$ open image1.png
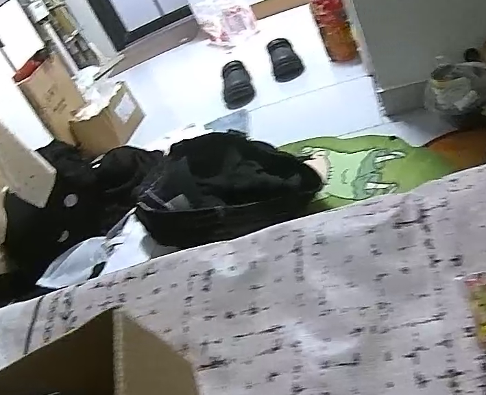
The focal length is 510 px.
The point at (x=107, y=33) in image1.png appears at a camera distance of 3.0 m.
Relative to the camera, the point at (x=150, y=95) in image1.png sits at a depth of 2.2 m.
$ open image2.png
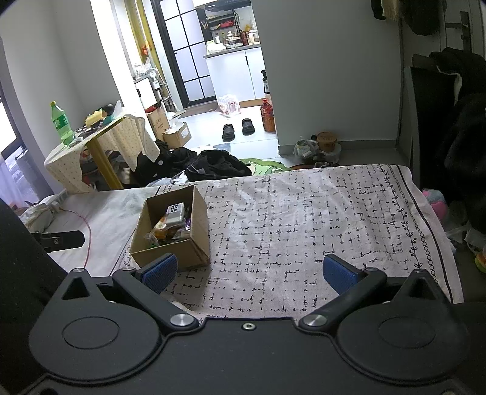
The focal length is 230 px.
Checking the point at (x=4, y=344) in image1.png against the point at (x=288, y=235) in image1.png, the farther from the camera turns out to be the point at (x=4, y=344) in image1.png.
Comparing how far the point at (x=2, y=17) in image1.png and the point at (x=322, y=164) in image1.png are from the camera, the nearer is the point at (x=322, y=164) in image1.png.
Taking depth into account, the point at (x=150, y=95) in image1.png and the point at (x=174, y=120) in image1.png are 0.4 m apart.
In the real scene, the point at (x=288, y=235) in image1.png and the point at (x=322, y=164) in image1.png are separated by 0.9 m, point to point.
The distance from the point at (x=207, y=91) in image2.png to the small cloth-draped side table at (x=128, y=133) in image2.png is 2.1 m.
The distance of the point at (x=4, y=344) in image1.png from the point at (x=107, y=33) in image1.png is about 2.8 m.
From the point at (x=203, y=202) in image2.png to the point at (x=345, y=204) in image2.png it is 0.4 m.
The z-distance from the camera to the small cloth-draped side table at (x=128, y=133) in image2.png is 1.2 m.
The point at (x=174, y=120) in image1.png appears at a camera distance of 1.9 m.
